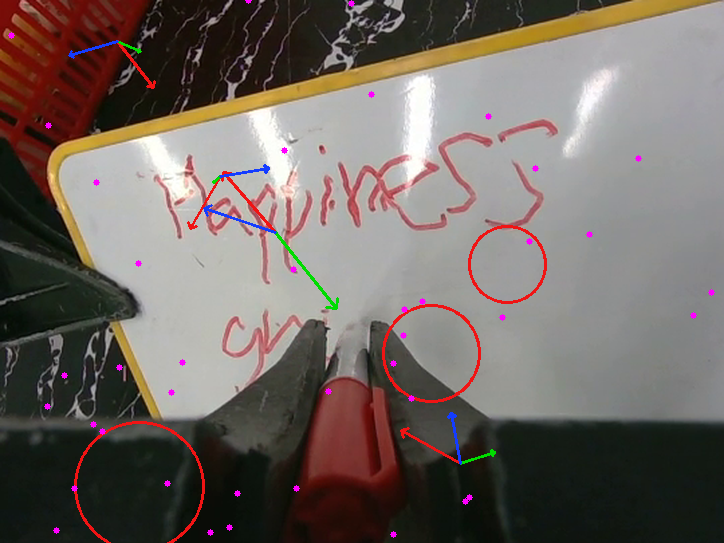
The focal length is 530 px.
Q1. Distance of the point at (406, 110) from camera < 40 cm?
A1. Yep

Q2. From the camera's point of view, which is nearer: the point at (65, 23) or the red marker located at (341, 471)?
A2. The red marker located at (341, 471)

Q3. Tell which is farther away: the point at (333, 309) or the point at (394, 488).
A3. The point at (333, 309)

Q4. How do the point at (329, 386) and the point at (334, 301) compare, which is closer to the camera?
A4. The point at (329, 386)

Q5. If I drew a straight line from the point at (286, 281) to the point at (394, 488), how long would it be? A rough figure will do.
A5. 17 cm

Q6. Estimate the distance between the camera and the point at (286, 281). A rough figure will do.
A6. 23 cm

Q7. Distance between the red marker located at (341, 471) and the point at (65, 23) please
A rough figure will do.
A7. 54 cm

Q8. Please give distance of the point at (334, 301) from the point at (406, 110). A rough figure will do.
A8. 9 cm

